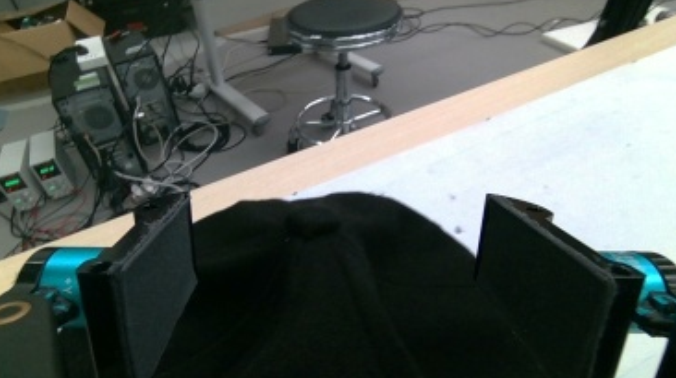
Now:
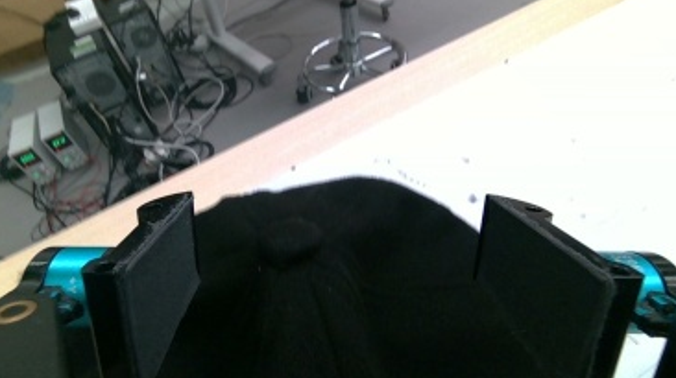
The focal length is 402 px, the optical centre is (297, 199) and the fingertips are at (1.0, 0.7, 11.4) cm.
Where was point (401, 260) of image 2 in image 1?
[398, 261]
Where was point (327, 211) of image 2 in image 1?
[339, 209]
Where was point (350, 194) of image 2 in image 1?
[356, 202]
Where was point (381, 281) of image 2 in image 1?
[380, 276]
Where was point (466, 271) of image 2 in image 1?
[463, 274]
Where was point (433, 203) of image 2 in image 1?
[426, 221]
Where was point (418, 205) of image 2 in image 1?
[414, 219]
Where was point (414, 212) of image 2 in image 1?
[412, 225]
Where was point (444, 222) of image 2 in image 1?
[437, 234]
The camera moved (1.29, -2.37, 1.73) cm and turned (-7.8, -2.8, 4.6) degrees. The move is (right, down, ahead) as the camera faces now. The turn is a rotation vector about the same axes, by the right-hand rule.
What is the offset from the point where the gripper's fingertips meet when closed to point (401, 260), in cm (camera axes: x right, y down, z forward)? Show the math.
Match in image 1: (398, 261)
Lens distortion: small
Without the rotation = (398, 261) rotated by (7.8, 2.8, -4.6) degrees = (421, 197)
Shift in y = 197 - 260 = -63 px
Pixels from centre = 197 - 199 = -2 px
Depth = (focal length * move down - pixels from centre * move ahead) / shift = (402 * (-2.37) - (-2) * 1.73) / (-63) = (-952.74 - (-3.46)) / (-63) = -949.28 / (-63) = 15.1 cm
Right of the camera = (x - centre x) * depth / focal length = (401 - 297) * 15.1 / 402 = 3.9 cm
Down from the camera = (y - centre y) * depth / focal length = (260 - 199) * 15.1 / 402 = 2.3 cm
Offset = (right, down, depth) - fingertips = (3.9, 2.3, 15.1) - (1.0, 0.7, 11.4) = (2.9, 1.6, 3.7) cm
Would closing now pinch that exact spot? no
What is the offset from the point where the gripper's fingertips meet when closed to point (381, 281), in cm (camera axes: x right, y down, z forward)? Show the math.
Match in image 1: (380, 276)
Lens distortion: small
Without the rotation = (380, 276) rotated by (7.8, 2.8, -4.6) degrees = (403, 213)
Shift in y = 213 - 281 = -68 px
Pixels from centre = 213 - 199 = 14 px
Depth = (focal length * move down - pixels from centre * move ahead) / shift = (402 * (-2.37) - 14 * 1.73) / (-68) = (-952.74 - 24.22) / (-68) = -976.96 / (-68) = 14.4 cm
Right of the camera = (x - centre x) * depth / focal length = (381 - 297) * 14.4 / 402 = 3.0 cm
Down from the camera = (y - centre y) * depth / focal length = (281 - 199) * 14.4 / 402 = 2.9 cm
Offset = (right, down, depth) - fingertips = (3.0, 2.9, 14.4) - (1.0, 0.7, 11.4) = (2.0, 2.2, 3.0) cm
Would closing now pinch that exact spot? no
